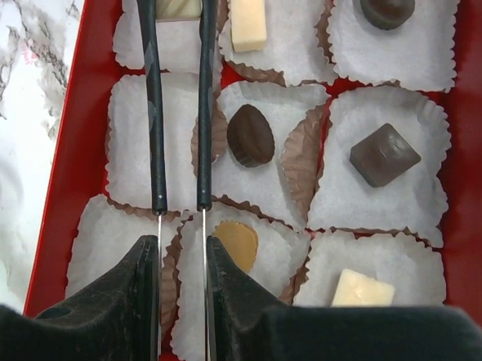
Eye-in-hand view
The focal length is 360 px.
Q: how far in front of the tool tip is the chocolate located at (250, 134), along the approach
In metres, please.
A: 0.080 metres in the pointing direction.
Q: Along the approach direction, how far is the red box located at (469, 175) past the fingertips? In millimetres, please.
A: Approximately 29 millimetres.
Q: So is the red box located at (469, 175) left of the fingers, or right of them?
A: Going by the photo, right.
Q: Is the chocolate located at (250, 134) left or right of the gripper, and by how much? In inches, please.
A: Just about 1.5 inches right.
